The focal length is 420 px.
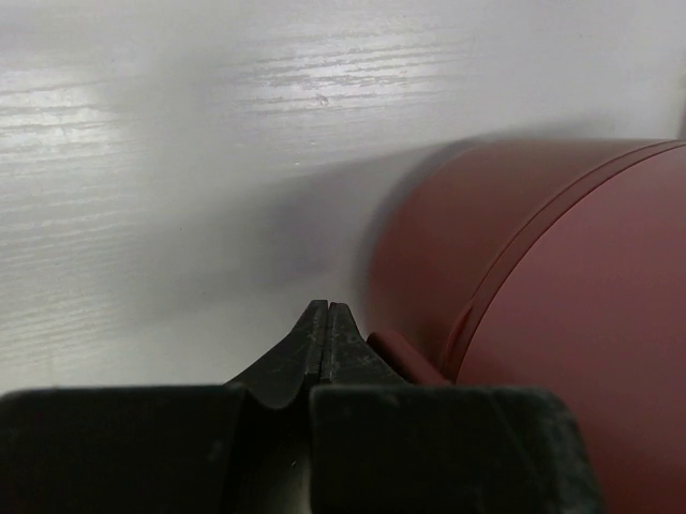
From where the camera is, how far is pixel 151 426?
3.2cm

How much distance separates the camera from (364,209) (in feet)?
0.613

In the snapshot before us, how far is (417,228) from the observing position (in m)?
0.172

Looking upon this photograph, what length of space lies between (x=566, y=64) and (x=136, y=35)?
0.192 m

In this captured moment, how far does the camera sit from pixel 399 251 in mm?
178

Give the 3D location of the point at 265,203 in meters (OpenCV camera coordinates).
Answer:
(-0.032, -0.024, 0.169)

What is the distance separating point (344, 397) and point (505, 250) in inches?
4.01

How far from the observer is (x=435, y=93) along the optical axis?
0.183 meters

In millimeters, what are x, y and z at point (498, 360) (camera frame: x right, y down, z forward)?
(43, 27, 116)

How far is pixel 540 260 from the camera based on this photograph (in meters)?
0.115

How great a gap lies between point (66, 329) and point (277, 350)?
0.105 metres

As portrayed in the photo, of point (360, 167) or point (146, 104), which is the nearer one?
point (146, 104)

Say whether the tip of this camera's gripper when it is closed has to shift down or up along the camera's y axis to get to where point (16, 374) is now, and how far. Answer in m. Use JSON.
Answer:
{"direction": "down", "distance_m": 0.025}

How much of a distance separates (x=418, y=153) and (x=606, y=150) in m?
0.080

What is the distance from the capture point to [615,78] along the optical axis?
221 mm

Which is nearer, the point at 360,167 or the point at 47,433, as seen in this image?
the point at 47,433

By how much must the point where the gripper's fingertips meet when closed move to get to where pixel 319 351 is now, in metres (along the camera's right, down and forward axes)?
(0.000, 0.004, -0.053)

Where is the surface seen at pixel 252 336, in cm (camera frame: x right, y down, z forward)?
(-4.1, 3.2, 18.5)

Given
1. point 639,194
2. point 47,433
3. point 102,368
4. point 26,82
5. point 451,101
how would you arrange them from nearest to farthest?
point 47,433, point 639,194, point 26,82, point 102,368, point 451,101

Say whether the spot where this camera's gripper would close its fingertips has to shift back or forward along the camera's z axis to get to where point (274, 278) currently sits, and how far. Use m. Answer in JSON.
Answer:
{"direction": "forward", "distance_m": 0.031}

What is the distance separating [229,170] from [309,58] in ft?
0.171

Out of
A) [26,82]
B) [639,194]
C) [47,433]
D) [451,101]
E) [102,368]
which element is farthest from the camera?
[451,101]

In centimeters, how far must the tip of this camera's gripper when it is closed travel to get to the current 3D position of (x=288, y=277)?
3.9

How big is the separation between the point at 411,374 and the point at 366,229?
0.089 metres

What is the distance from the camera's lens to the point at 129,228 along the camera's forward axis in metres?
0.152

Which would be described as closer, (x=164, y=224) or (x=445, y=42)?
(x=164, y=224)

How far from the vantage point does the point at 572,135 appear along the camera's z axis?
8.70 inches
